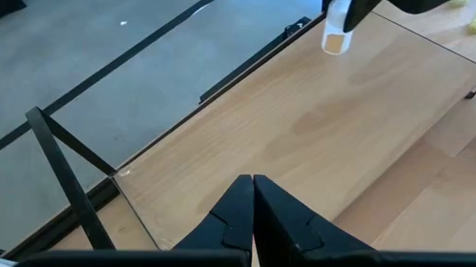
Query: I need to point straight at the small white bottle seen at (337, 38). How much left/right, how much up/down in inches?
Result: right 5 / up 2
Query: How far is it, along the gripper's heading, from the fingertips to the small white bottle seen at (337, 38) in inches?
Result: 11
